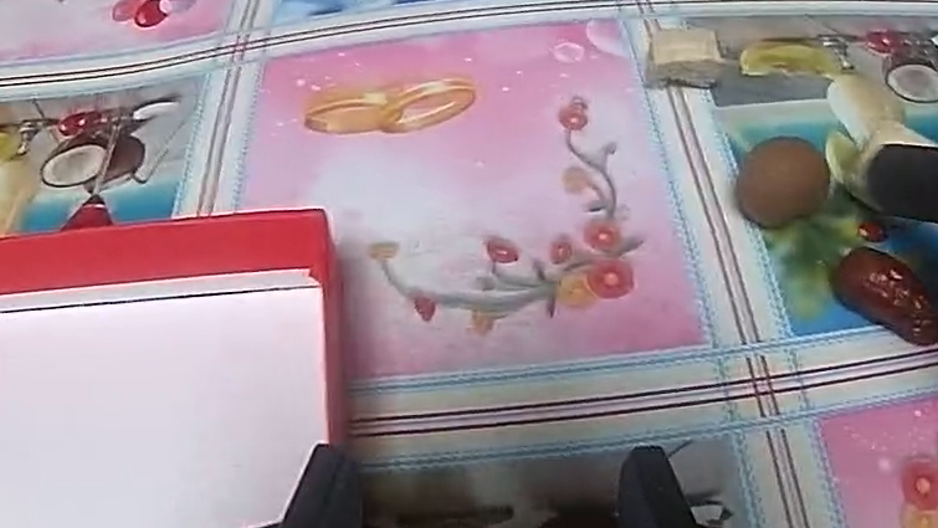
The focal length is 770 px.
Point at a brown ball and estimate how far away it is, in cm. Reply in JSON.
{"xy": [783, 175], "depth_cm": 18.9}
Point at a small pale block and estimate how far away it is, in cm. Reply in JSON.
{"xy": [680, 52], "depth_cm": 21.9}
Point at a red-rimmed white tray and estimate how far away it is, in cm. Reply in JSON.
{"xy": [37, 434], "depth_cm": 16.7}
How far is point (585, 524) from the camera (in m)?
0.16
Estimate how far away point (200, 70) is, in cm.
25.7
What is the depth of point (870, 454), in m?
0.16
